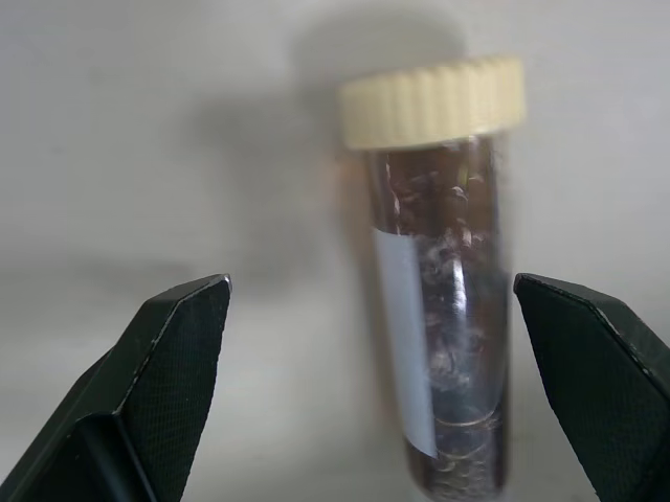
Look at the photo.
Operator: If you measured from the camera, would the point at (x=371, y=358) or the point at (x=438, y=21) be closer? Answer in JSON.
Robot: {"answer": "point at (x=438, y=21)"}
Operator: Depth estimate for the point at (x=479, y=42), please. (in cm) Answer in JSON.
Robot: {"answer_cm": 9.7}
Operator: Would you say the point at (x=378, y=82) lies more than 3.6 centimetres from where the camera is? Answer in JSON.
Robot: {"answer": true}
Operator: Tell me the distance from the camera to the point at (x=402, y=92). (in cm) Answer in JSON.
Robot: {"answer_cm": 8.0}
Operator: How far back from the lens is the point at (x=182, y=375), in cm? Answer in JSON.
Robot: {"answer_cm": 7.4}
